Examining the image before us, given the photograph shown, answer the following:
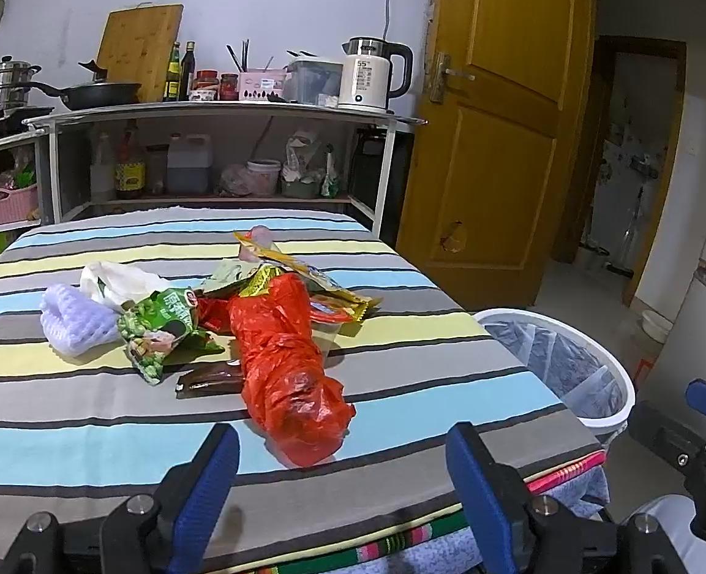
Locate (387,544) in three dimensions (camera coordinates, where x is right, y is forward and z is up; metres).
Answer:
(0.017, 0.141, -0.115)

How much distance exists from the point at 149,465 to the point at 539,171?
159.4 cm

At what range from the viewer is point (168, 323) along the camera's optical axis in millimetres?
236

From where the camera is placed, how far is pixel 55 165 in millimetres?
774

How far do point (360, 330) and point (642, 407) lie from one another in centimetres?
23.1

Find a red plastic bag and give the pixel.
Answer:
(285, 375)

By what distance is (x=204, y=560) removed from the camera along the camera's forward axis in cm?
11.7

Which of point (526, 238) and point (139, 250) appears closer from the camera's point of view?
point (139, 250)

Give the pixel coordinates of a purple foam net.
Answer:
(71,326)

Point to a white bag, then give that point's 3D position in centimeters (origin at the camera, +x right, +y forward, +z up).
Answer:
[120, 280], at (-20.8, 29.3, 1.1)

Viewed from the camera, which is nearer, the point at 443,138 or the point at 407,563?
the point at 407,563

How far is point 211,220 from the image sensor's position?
54.8 centimetres

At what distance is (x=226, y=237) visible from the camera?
487 mm

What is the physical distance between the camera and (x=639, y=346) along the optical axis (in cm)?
157.6

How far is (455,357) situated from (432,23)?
1.196m

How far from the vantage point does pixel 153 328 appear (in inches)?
9.10

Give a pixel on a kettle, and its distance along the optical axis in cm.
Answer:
(371,75), 94.7 cm

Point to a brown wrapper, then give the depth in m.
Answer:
(212, 381), 0.219 m

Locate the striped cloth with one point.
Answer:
(10, 399)

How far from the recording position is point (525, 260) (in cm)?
154.9

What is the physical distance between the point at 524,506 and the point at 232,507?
0.135 m

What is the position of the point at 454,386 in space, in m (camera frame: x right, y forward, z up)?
(0.075, 0.263, -0.071)

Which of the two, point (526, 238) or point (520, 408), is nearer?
point (520, 408)
